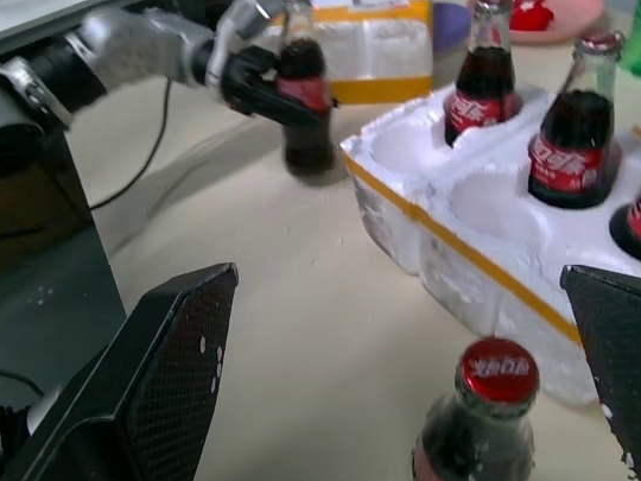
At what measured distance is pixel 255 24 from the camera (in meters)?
0.41

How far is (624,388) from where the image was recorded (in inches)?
3.05

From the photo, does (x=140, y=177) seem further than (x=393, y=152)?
Yes

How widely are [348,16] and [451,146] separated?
0.24m

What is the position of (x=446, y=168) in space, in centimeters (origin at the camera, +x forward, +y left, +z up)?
(34.9, -9.5, 5.4)

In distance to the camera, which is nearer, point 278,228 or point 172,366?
point 172,366

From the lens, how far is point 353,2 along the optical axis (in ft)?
1.85

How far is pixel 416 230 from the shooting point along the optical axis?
0.33m

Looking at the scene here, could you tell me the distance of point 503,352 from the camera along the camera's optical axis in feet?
0.55

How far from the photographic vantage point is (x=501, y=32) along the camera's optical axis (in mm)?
352

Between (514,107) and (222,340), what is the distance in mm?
366

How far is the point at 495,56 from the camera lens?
36.0 cm

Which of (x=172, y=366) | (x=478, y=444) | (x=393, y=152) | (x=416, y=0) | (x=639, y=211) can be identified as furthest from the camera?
(x=416, y=0)

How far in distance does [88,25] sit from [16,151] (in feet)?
0.41

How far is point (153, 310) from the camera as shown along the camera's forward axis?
0.07m

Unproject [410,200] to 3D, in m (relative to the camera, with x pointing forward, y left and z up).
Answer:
(0.321, -0.062, 0.028)

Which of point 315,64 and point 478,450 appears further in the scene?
point 315,64

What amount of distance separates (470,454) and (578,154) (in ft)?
0.72

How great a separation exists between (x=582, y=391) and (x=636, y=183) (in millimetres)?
155

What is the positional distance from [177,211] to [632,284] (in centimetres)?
48.2

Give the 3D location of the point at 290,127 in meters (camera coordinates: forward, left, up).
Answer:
(0.453, 0.029, 0.109)

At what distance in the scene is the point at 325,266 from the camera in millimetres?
428

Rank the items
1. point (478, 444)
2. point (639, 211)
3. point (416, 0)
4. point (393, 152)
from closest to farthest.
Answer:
point (478, 444) → point (639, 211) → point (393, 152) → point (416, 0)
